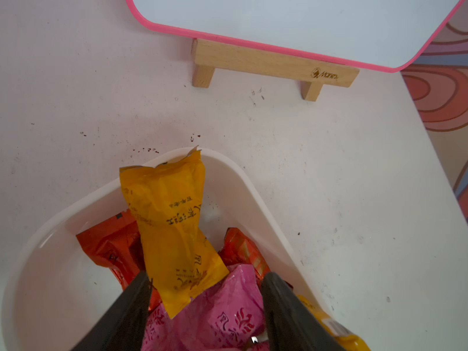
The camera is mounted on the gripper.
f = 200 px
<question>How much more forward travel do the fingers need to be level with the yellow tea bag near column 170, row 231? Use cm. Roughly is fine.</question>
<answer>About 3 centimetres along the axis.</answer>
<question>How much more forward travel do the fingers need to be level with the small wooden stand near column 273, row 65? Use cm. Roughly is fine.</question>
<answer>About 16 centimetres along the axis.</answer>
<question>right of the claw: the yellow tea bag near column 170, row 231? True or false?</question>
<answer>False.</answer>
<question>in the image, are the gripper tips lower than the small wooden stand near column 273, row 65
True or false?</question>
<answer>True.</answer>
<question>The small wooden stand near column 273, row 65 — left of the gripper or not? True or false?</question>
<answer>False.</answer>
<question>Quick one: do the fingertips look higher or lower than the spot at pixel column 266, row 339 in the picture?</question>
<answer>The fingertips are higher in the picture.</answer>
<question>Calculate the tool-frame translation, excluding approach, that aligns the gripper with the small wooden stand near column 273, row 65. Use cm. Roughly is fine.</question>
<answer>Go 7 centimetres to the right and 9 centimetres up.</answer>
